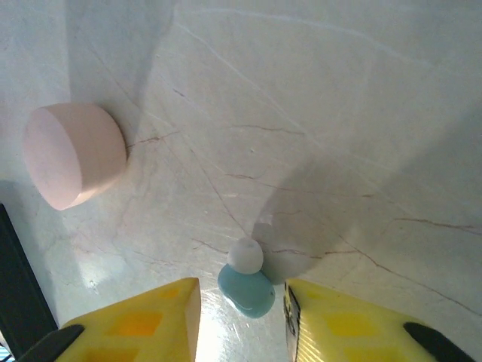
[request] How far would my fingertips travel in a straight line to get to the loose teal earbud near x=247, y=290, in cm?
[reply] 0.8 centimetres
